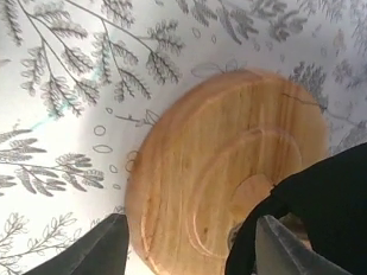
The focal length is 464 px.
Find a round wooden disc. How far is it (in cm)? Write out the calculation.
Location: (210, 173)
Edges: (143, 261), (288, 79)
Apparent size = √((288 - 143)² + (261 - 79)²) = 233 px
Actual size ≈ 14.1 cm
Depth = focal length · actual size / apparent size = 464 · 14.1 / 233 = 28.1 cm
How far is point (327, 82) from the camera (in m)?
0.337
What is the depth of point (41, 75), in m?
0.213
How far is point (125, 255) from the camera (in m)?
0.146
